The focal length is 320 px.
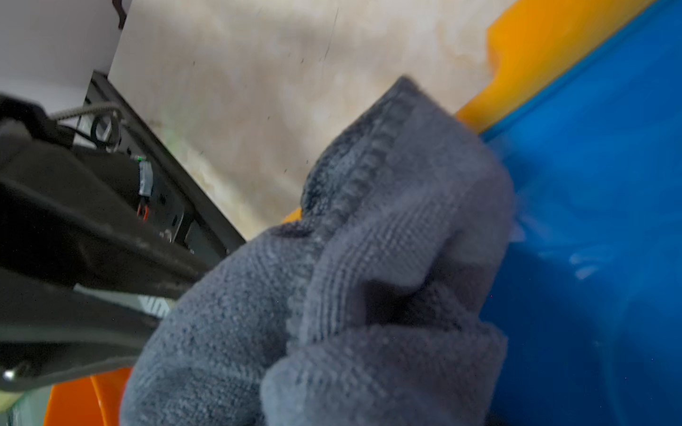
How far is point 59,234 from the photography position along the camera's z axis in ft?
0.40

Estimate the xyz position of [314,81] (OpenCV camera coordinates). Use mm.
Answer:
(-18, -87, 233)

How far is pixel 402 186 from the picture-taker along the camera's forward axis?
7.0 cm

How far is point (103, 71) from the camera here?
0.56m

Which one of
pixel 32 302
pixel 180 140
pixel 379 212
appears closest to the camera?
pixel 379 212

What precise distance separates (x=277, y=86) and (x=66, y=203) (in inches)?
6.94

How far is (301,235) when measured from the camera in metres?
0.08

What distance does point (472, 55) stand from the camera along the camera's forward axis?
162 mm

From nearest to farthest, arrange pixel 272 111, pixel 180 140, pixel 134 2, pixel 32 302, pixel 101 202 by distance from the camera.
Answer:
pixel 32 302 → pixel 101 202 → pixel 272 111 → pixel 180 140 → pixel 134 2

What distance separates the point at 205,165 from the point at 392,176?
0.28 metres

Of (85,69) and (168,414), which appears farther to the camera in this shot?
(85,69)

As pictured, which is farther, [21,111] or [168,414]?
[21,111]

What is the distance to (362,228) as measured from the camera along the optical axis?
0.222ft

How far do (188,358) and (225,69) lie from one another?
11.43 inches

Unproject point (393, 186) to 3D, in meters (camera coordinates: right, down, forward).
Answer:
(0.012, -0.005, 0.070)

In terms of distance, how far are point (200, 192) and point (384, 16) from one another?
21.5cm

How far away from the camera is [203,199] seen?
30.2cm

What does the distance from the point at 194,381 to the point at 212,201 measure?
9.09 inches

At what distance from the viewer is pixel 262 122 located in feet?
0.87

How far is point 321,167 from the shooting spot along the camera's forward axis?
81mm

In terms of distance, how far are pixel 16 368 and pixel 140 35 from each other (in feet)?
1.54

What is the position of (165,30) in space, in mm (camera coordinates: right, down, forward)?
(-212, -206, 412)
